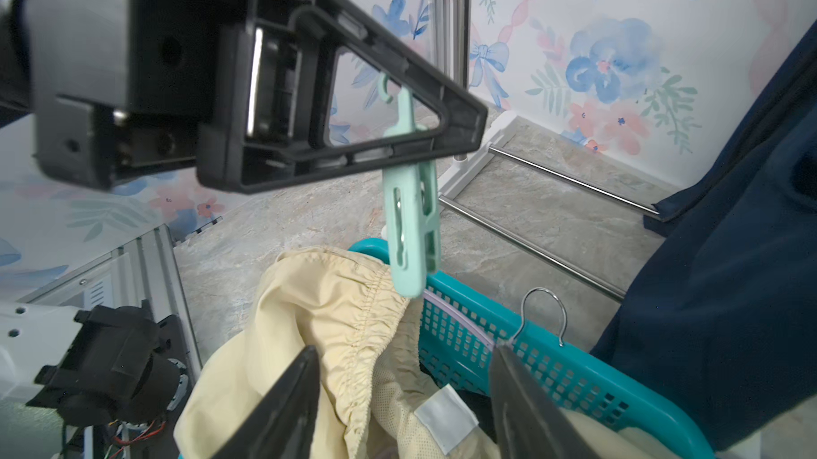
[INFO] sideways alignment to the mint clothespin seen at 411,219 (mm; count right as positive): -1
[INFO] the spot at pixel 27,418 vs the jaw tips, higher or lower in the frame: lower
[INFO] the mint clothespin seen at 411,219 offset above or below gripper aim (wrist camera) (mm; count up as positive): 30
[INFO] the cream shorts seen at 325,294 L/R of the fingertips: left
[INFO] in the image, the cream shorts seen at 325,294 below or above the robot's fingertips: above
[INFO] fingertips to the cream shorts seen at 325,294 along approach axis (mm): 160
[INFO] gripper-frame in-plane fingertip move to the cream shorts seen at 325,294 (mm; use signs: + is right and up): -86, -130
